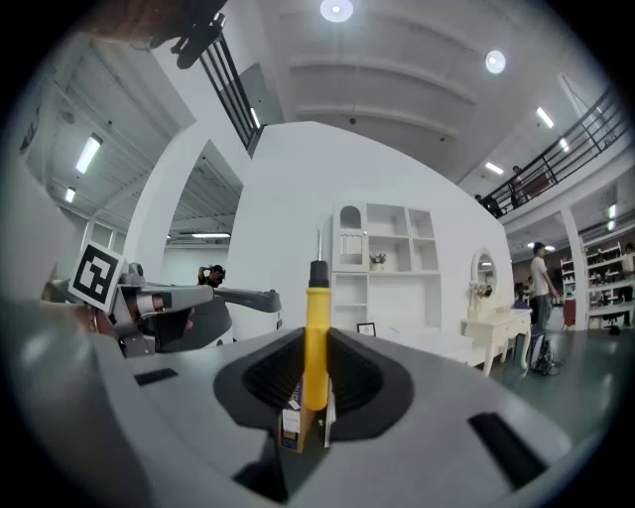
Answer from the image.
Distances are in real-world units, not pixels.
distance from the spot at pixel (218, 195) to the spot at pixel (399, 178) = 2.82 m
the spot at pixel (399, 178) vs the spot at pixel (380, 202) closest = the spot at pixel (380, 202)
camera range to the spot at pixel (439, 300) = 1.10 m
the spot at pixel (431, 296) depth (from camera) = 1.20 m
3D distance between the spot at pixel (380, 202) and the spot at pixel (339, 129) = 1.63 m
the spot at pixel (218, 195) depth (from camera) = 2.21 m
viewer distance to the spot at pixel (419, 317) = 1.25 m
